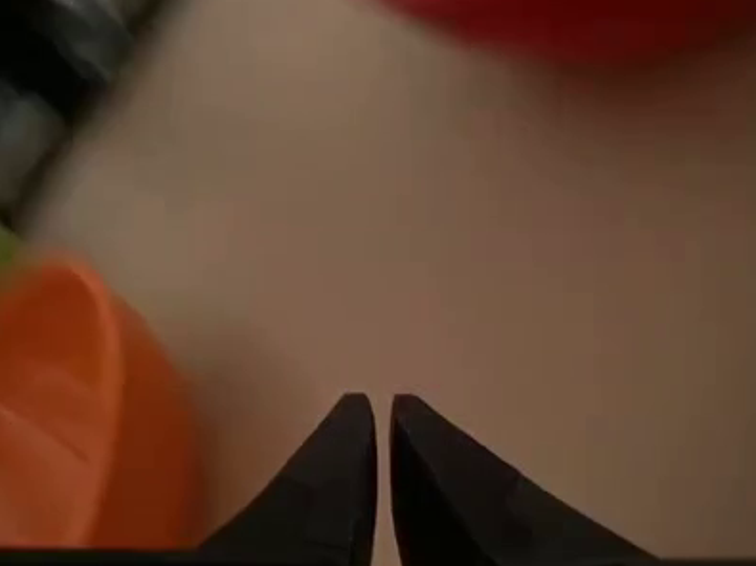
how far ahead along the gripper direction is the point at (x=20, y=433)
Use centimeters. Return JSON. -> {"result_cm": 25.7}
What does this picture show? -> A blurry close view of a plain tan surface with part of an orange container at the left, something red at the top, and dark gripper fingers at the bottom.
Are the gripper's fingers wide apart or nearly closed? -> Nearly closed
L/R offset to the point at (x=20, y=433) from the tips in centimeters? Return JSON. Use signs: + is right. -> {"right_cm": -21.0}
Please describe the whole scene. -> A dim, blurry view looks onto a plain brownish surface, with two dark gripper fingers reaching in from the bottom edge. An orange container with a rounded rim is partly visible at the left, and a red object is cut off at the top right. The upper left corner holds dark and grey blurred shapes, with a bit of green just above the orange container.
